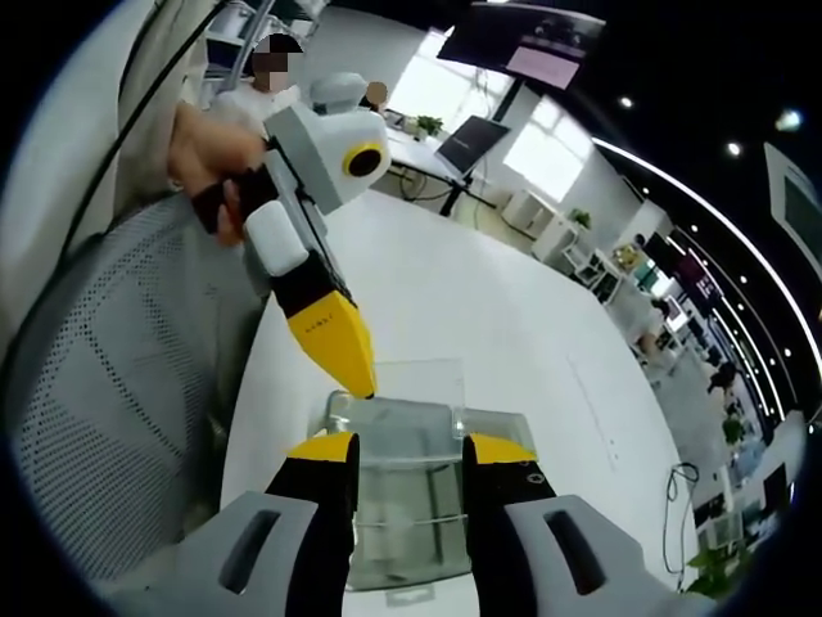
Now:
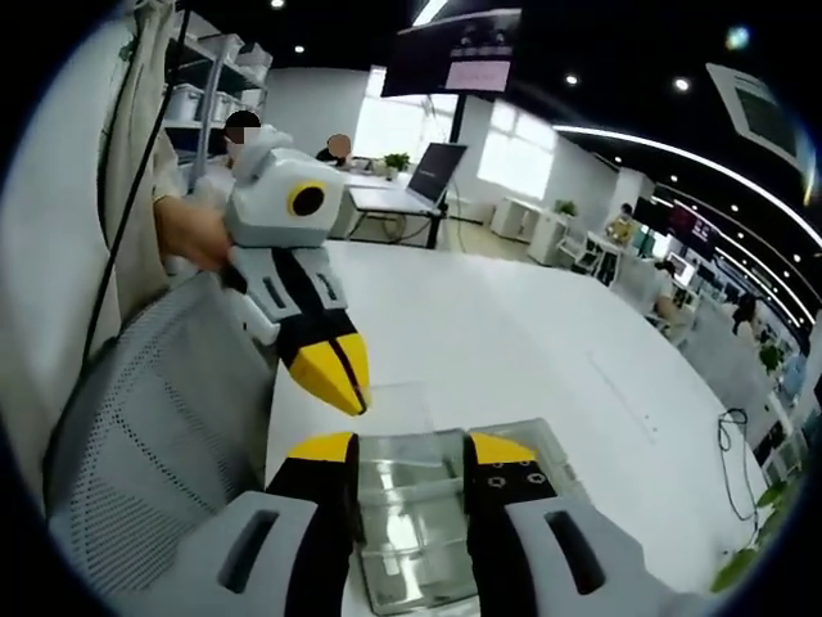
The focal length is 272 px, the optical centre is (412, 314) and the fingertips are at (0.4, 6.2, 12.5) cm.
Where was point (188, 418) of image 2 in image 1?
[162, 337]
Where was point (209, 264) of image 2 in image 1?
[212, 179]
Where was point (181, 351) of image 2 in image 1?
[172, 261]
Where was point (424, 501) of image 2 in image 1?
[394, 473]
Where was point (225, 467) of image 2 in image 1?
[192, 398]
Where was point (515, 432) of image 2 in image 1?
[495, 422]
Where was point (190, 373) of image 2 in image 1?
[175, 287]
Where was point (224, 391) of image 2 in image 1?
[207, 313]
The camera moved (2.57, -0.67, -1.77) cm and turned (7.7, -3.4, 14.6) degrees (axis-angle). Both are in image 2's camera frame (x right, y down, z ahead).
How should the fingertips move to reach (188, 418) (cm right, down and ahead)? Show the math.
Match in image 1: (162, 337)
Lens distortion: too large to triangulate
Estimated depth ≈ 17.1 cm
Right of the camera ≈ -20.4 cm
Down from the camera ≈ 9.4 cm
Offset = (right, down, depth) − fingertips = (-20.4, 9.4, 17.1) − (0.4, 6.2, 12.5) = (-20.8, 3.2, 4.6) cm
Between the fingers? no
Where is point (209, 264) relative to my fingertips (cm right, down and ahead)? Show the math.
Match in image 1: (212, 179)
Lens distortion: too large to triangulate
Estimated depth ≈ 16.9 cm
Right of the camera ≈ -16.0 cm
Down from the camera ≈ -4.0 cm
Offset = (right, down, depth) − fingertips = (-16.0, -4.0, 16.9) − (0.4, 6.2, 12.5) = (-16.4, -10.2, 4.4) cm
Between the fingers? no
